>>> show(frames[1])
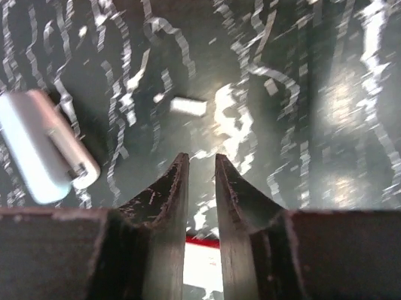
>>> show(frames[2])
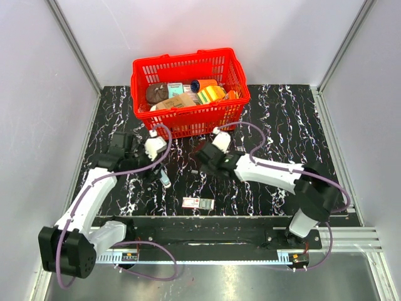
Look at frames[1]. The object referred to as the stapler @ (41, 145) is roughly 97 mm long.
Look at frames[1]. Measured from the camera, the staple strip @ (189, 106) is 236 mm away.
